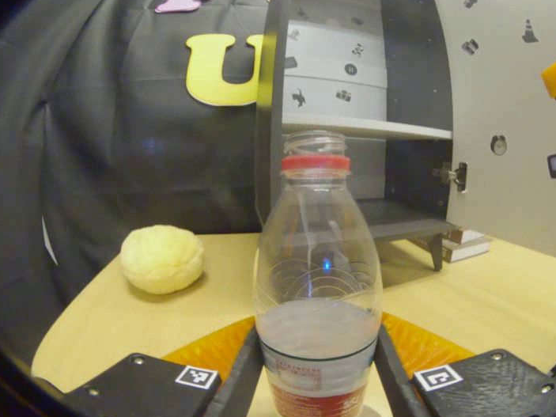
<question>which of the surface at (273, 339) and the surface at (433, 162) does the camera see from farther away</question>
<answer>I think the surface at (433, 162).</answer>
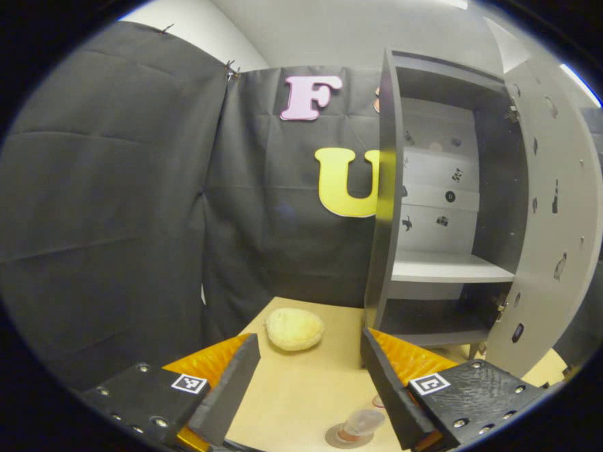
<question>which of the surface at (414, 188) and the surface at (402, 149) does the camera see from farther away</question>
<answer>I think the surface at (414, 188).</answer>
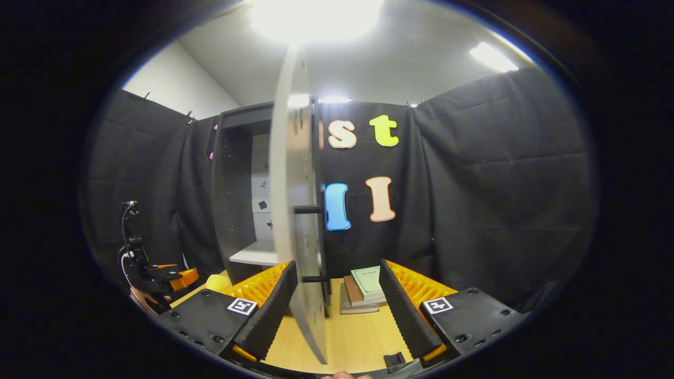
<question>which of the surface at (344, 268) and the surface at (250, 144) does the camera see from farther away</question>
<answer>I think the surface at (344, 268).</answer>
